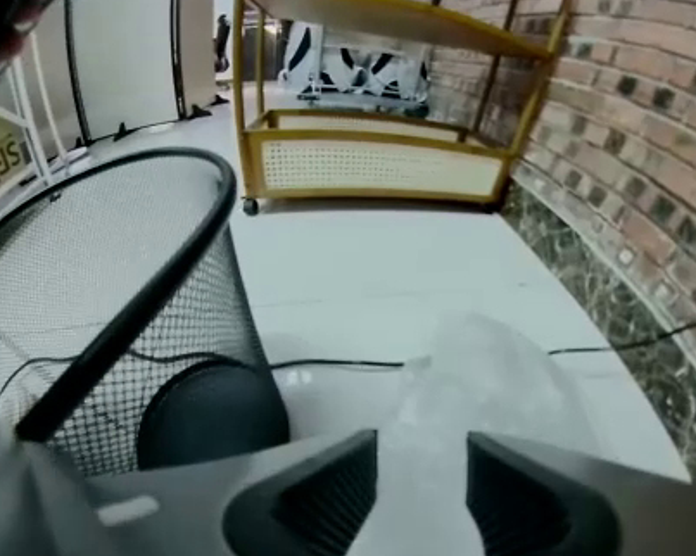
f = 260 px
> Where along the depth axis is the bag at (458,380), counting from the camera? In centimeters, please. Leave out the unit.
31.1
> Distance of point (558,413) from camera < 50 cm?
Yep
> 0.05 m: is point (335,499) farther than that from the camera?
Yep
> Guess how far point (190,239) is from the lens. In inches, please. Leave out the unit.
3.5
